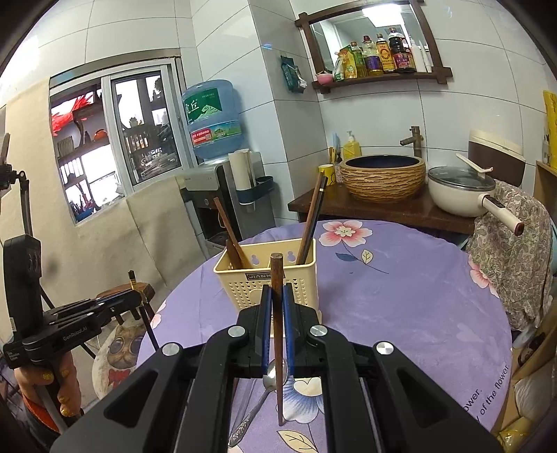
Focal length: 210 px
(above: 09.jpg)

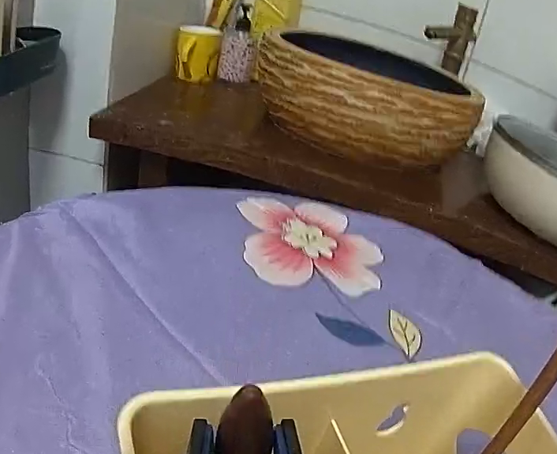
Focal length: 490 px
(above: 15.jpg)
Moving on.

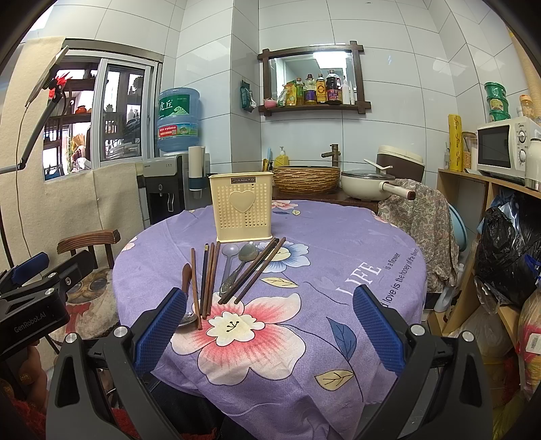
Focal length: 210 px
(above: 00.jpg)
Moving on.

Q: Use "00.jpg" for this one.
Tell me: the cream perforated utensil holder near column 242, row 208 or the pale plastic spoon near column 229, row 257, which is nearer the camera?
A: Checking the cream perforated utensil holder near column 242, row 208 against the pale plastic spoon near column 229, row 257, the one with less depth is the pale plastic spoon.
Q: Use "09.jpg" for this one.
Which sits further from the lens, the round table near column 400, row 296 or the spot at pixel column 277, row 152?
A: Of the spot at pixel column 277, row 152 and the round table near column 400, row 296, the more distant from the viewpoint is the spot at pixel column 277, row 152.
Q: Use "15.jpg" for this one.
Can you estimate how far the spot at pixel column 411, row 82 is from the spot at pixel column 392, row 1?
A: Between the spot at pixel column 392, row 1 and the spot at pixel column 411, row 82, the distance is 20.0 cm.
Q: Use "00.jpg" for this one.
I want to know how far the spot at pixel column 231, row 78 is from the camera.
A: The estimated depth of the spot at pixel column 231, row 78 from the camera is 99.2 cm.
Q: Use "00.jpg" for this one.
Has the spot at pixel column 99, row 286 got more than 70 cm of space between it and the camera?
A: no
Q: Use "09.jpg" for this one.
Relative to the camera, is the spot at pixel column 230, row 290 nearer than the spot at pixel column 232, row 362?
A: no
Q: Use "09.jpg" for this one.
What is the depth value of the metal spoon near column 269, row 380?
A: The camera sees the metal spoon near column 269, row 380 at a depth of 26.3 cm.
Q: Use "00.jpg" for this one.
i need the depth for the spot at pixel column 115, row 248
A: The range from the camera to the spot at pixel column 115, row 248 is 95.3 cm.
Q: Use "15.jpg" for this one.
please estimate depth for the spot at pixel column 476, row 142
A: The spot at pixel column 476, row 142 is at a depth of 95.9 cm.
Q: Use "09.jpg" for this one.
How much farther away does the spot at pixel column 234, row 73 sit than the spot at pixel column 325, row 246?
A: The depth gap between the spot at pixel column 325, row 246 and the farther spot at pixel column 234, row 73 is 28.5 cm.
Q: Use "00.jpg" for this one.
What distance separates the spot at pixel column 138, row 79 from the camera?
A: The estimated depth of the spot at pixel column 138, row 79 from the camera is 92.2 cm.
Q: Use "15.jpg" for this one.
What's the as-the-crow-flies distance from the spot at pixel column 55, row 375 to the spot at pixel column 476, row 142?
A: Taking depth into account, the spot at pixel column 55, row 375 and the spot at pixel column 476, row 142 are 92.2 cm apart.
